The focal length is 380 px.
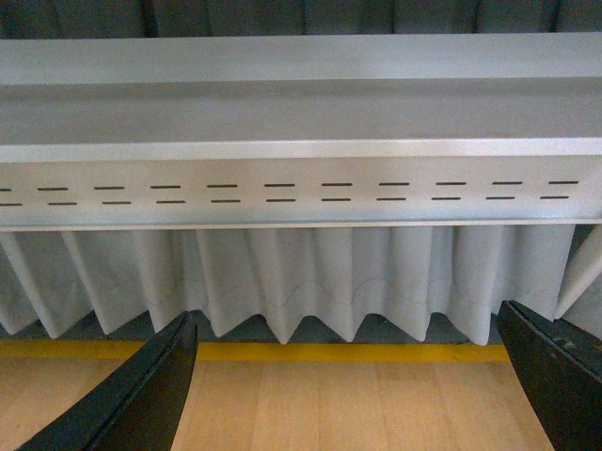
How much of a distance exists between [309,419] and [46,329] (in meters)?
0.566

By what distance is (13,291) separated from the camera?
2.615ft

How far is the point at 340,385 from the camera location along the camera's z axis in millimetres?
740

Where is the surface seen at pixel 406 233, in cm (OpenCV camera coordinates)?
(19.1, 0.6, 68.0)

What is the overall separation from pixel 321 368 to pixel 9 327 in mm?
631

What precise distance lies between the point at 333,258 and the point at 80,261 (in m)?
0.503

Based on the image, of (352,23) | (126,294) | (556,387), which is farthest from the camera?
(126,294)

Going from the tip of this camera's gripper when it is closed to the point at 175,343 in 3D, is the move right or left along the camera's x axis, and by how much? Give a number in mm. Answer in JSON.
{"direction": "left", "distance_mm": 37}

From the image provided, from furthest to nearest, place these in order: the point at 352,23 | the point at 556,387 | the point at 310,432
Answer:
the point at 310,432, the point at 352,23, the point at 556,387

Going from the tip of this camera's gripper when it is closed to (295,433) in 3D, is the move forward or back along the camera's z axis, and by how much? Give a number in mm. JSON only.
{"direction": "forward", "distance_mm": 557}

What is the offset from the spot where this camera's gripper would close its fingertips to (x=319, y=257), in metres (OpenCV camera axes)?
(0.027, 0.032, 0.637)

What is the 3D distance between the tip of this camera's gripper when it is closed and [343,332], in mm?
680

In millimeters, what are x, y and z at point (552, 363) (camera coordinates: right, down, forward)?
(54, 29, 80)

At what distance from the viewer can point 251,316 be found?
2.709 feet

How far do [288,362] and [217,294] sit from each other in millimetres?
203

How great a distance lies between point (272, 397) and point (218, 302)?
214mm

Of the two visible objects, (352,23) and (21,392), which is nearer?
(352,23)

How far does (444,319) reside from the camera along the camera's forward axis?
0.816m

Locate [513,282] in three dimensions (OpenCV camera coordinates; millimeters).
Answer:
(418, 104, 735)

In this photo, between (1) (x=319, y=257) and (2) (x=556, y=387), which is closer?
(2) (x=556, y=387)

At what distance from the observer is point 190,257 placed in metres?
0.767

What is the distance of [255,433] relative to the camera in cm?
66.8

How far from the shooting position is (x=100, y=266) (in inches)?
29.80

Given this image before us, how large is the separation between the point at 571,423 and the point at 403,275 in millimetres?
680

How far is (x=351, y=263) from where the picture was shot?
2.404 ft

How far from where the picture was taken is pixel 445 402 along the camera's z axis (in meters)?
0.699
